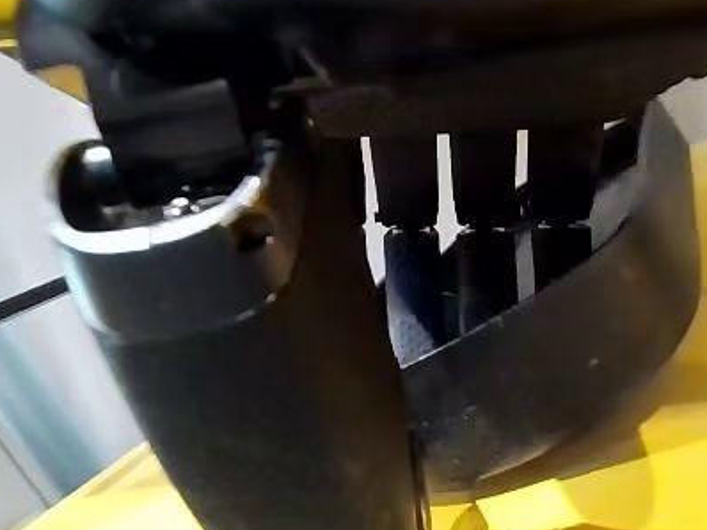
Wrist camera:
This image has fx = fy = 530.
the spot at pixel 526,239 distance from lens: 0.137 m
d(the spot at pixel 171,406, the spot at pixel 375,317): 0.030 m
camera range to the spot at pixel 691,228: 0.118 m
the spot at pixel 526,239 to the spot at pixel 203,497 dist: 0.097 m
